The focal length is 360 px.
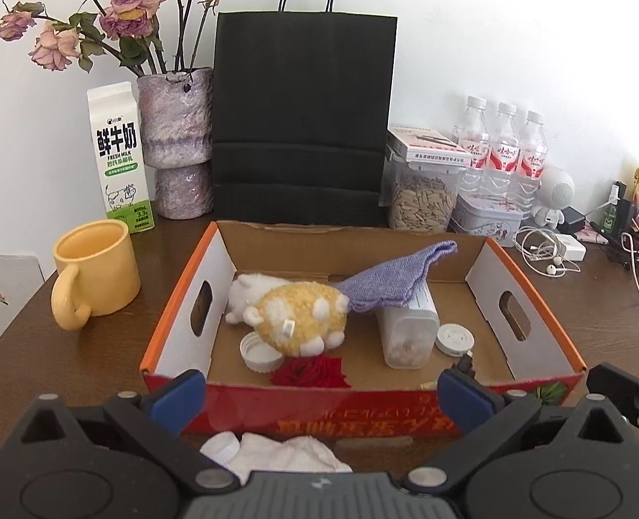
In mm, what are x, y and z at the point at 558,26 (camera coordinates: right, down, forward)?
(441, -447, 464)

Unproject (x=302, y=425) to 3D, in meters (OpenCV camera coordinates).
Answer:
(-0.011, 0.112, 0.228)

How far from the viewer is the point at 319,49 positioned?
1.436 ft

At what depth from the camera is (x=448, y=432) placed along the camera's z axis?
24.2cm

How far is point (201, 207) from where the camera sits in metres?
0.568

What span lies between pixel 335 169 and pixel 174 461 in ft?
1.611

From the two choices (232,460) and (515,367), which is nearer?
(232,460)

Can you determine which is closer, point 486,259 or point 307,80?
point 486,259

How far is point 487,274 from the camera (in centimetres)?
39.5

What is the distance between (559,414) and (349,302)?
24.4cm

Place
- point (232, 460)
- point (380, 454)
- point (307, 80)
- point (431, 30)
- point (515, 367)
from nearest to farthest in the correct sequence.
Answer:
1. point (232, 460)
2. point (380, 454)
3. point (515, 367)
4. point (307, 80)
5. point (431, 30)

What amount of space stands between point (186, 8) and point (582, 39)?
2.270 feet

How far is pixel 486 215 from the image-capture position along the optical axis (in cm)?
52.0

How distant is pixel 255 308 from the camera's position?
0.263 m

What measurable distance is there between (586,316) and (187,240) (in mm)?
572

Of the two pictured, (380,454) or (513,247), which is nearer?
(380,454)

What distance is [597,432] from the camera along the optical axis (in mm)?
66

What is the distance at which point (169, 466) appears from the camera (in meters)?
0.059

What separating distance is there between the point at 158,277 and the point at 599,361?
544mm

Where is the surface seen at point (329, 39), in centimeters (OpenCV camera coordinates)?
(1.3, -30.0, 43.0)

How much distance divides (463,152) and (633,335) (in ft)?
1.178

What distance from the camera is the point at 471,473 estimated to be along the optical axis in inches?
2.26

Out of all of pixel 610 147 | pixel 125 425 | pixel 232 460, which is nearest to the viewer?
pixel 125 425
